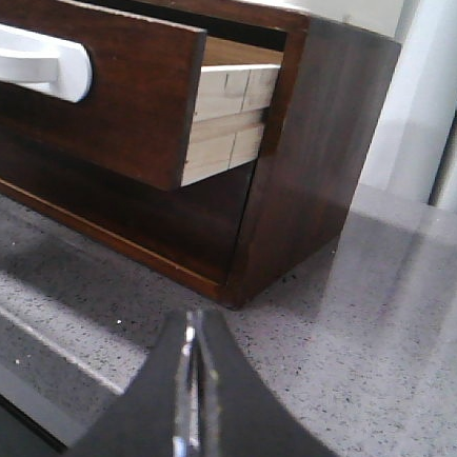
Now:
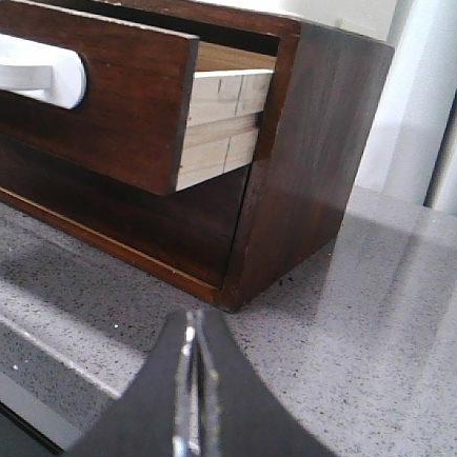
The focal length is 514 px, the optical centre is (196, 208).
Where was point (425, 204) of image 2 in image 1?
[430, 203]
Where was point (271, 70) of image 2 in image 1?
[277, 65]
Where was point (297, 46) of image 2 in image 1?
[305, 41]
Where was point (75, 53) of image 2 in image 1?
[81, 45]
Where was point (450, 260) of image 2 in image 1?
[453, 259]
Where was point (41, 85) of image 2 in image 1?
[47, 78]
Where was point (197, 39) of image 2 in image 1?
[204, 32]
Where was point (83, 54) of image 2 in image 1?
[89, 47]
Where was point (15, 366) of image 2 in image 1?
[17, 361]
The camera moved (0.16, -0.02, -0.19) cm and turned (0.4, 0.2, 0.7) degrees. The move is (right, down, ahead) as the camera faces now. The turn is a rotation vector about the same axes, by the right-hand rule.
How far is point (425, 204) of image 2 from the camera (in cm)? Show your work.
In image 1: (430, 203)
Lens distortion: small
Without the rotation = (430, 203) rotated by (-0.4, -0.2, -0.7) degrees = (428, 204)
Disparity in x = 428 - 425 = 3 px, too small to triangulate
Depth ≈ 78.0 cm
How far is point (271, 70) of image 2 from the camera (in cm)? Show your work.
In image 1: (277, 65)
Lens distortion: small
Without the rotation = (277, 65) rotated by (-0.4, -0.2, -0.7) degrees = (273, 68)
Disparity in x = 273 - 271 = 2 px, too small to triangulate
Depth ≈ 33.1 cm
